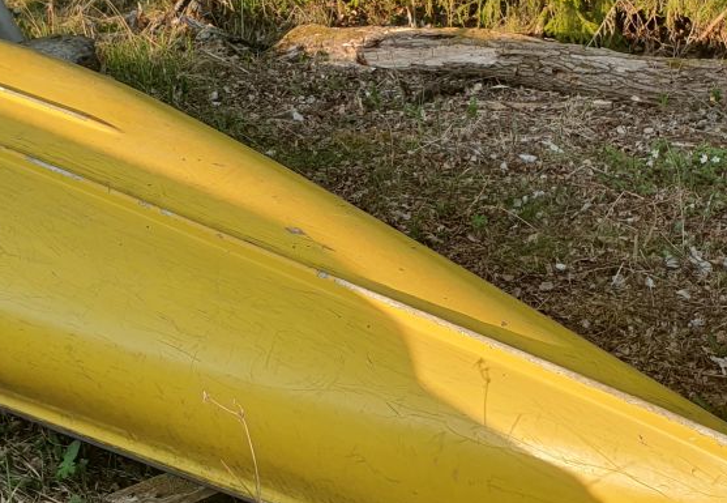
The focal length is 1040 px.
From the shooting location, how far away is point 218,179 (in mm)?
2852

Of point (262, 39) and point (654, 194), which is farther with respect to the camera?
point (262, 39)

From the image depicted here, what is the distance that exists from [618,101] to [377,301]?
297cm

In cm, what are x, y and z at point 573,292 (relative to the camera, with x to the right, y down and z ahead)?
(71, 14, 357)

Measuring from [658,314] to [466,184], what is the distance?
1014 millimetres

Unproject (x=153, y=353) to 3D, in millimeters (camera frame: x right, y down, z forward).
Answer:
(-477, 230, 2350)

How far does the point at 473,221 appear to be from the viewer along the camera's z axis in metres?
3.95

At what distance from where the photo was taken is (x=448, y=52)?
5112 millimetres

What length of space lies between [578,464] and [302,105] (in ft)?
10.3

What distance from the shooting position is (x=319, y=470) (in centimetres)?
222

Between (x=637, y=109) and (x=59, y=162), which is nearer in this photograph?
(x=59, y=162)

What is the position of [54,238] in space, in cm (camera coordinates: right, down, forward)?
(-77, -3, 256)

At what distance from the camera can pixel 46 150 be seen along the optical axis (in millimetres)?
2863

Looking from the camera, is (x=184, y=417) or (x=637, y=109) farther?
(x=637, y=109)

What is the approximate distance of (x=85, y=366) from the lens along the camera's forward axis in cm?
241

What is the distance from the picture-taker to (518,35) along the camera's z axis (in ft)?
17.2

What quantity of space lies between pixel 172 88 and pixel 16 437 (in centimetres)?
239

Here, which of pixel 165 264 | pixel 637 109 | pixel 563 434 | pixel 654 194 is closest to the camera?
pixel 563 434

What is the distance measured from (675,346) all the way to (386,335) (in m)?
1.42

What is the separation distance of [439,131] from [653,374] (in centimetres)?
177

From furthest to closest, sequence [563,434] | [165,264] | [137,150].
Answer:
[137,150] > [165,264] > [563,434]

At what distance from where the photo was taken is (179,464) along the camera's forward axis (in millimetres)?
2416

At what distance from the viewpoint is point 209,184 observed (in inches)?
111
